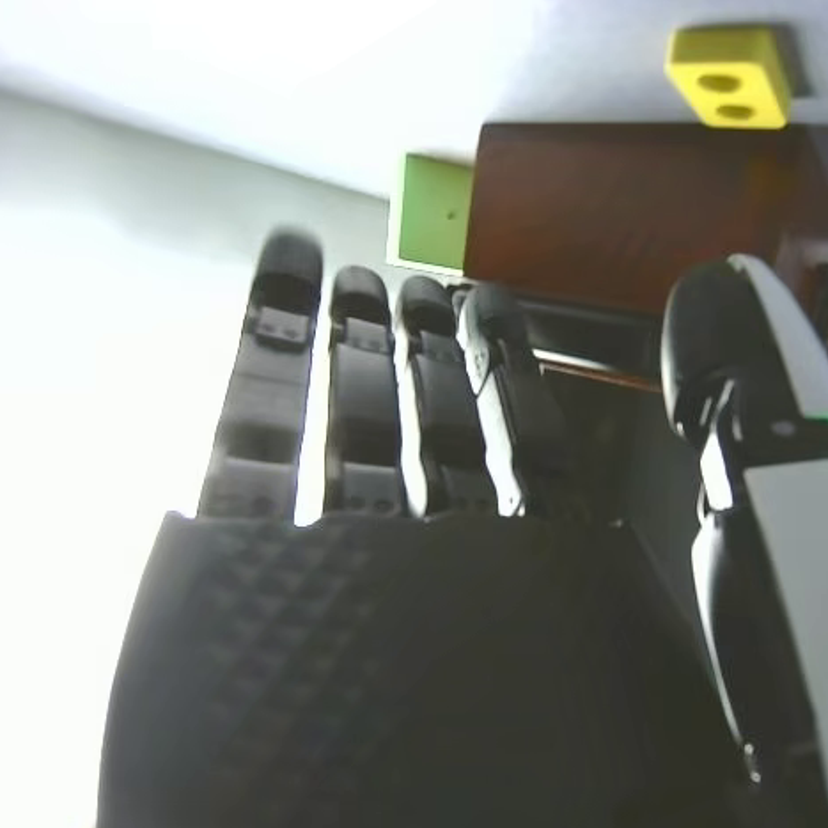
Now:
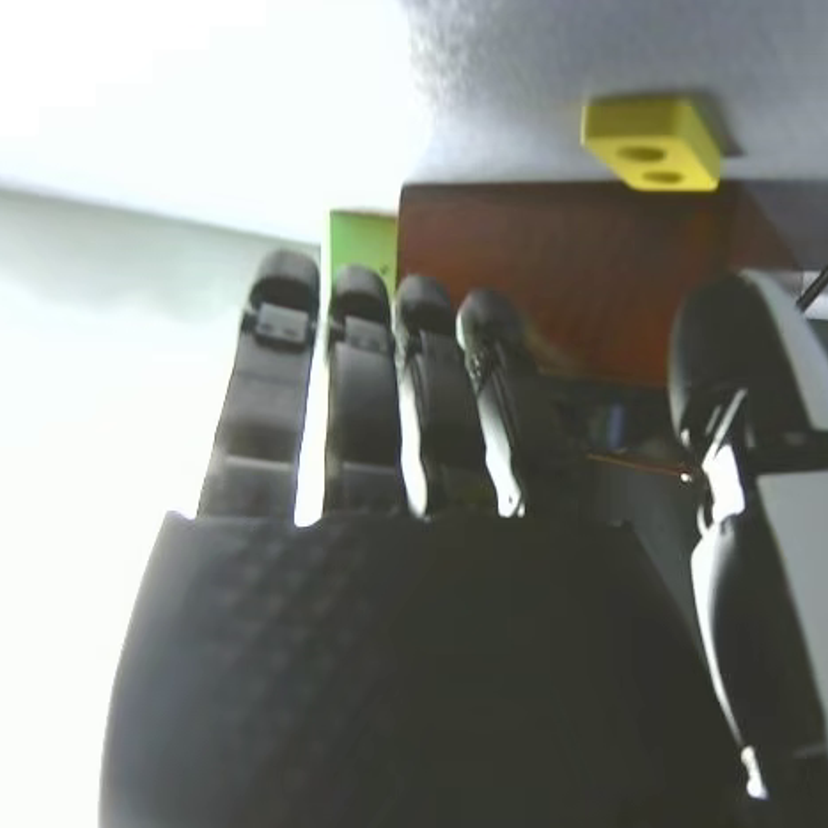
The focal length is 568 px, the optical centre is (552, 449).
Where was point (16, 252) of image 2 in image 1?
[103, 182]
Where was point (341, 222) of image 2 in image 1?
[414, 168]
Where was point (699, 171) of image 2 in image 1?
[771, 105]
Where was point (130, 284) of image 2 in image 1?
[204, 221]
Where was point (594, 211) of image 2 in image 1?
[664, 152]
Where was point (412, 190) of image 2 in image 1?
[491, 129]
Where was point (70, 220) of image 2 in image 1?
[154, 156]
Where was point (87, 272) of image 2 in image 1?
[166, 206]
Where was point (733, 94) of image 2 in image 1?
[811, 25]
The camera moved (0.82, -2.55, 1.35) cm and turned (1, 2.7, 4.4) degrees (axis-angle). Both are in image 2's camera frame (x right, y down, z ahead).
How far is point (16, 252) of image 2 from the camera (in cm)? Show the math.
Match in image 1: (103, 182)
Lens distortion: too large to triangulate
Depth ≈ 35.4 cm
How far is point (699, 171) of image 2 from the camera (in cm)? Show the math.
Match in image 1: (771, 105)
Lens distortion: too large to triangulate
Depth ≈ 13.8 cm
